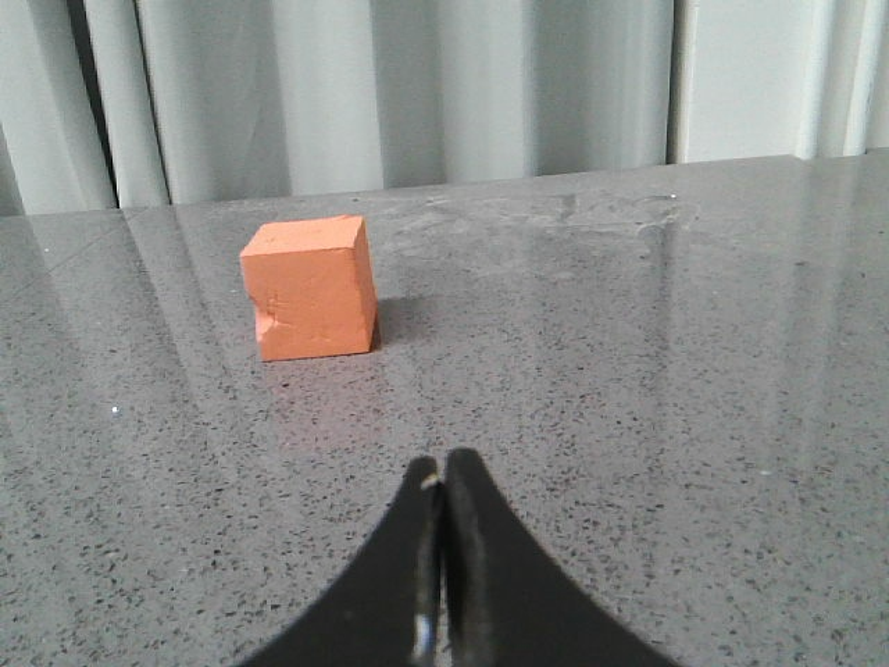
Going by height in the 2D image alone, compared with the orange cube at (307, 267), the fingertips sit lower.
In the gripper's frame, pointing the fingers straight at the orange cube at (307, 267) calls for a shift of 7.3 centimeters to the left and 2.9 centimeters down.
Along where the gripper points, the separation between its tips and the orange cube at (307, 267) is 24.0 centimeters.
